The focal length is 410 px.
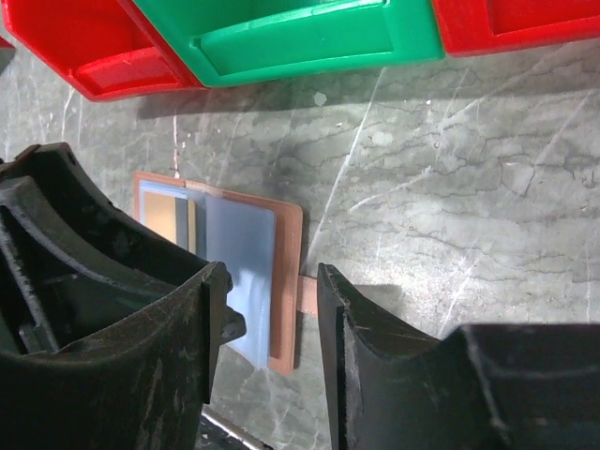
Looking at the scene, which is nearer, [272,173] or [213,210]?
[272,173]

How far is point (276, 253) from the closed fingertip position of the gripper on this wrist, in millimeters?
81

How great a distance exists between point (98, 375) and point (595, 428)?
1.99 inches

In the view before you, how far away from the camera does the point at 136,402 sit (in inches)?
2.43

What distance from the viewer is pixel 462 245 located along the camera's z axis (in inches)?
6.95

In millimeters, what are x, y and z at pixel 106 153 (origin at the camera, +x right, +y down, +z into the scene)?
(-163, -60, 334)

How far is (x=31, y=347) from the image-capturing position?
5.99 inches

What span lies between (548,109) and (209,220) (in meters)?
0.187

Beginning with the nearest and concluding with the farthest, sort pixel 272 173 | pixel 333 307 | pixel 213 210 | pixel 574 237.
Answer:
pixel 333 307 → pixel 574 237 → pixel 272 173 → pixel 213 210

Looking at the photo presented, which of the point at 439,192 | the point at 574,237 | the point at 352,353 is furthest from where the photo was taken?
the point at 439,192

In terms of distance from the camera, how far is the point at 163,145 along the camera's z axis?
287 mm

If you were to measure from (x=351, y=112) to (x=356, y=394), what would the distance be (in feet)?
0.506

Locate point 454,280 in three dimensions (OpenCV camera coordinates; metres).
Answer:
(0.068, 0.024, 0.181)

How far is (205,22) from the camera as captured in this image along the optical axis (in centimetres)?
18.9

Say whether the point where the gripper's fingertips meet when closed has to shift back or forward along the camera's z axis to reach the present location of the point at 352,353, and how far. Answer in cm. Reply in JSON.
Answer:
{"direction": "back", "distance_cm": 7.7}

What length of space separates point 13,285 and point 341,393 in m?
0.137

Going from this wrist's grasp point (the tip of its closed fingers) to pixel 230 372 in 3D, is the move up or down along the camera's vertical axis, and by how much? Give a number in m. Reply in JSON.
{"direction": "down", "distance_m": 0.085}

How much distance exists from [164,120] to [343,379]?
248 mm

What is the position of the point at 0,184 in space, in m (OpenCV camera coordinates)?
(-0.107, -0.015, 0.141)

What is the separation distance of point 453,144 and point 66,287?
16.6 centimetres

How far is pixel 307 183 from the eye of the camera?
21.8 cm

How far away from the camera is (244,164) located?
24.4 centimetres

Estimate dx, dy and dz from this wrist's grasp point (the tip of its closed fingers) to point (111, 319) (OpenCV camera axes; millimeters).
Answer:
(-67, 21, 15)

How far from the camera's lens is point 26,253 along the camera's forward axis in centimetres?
14.3

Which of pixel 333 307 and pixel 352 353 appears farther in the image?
pixel 333 307

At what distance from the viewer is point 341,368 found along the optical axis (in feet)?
0.278
